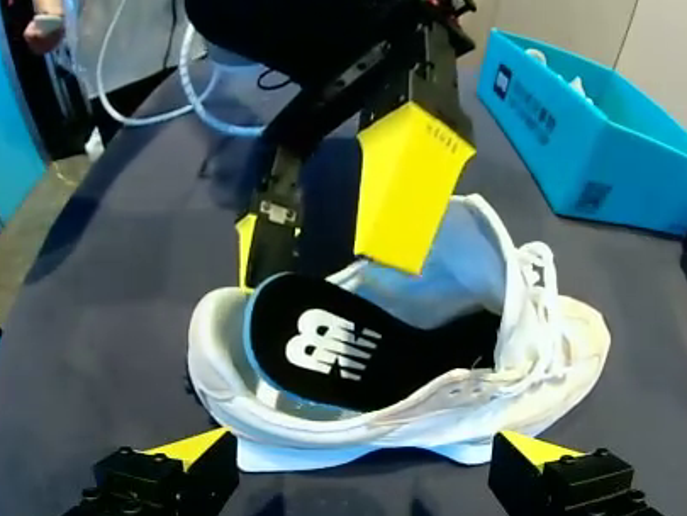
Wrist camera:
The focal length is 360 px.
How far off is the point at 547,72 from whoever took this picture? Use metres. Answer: Maybe 0.370m.
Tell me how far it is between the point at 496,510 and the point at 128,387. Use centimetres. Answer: Around 28.8cm, point to point.
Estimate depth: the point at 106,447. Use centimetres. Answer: It's 19.8cm away.
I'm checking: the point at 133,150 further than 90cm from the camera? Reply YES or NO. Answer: NO
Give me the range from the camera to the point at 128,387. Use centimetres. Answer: Maybe 23.2cm.
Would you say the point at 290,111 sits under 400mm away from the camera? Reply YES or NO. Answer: YES
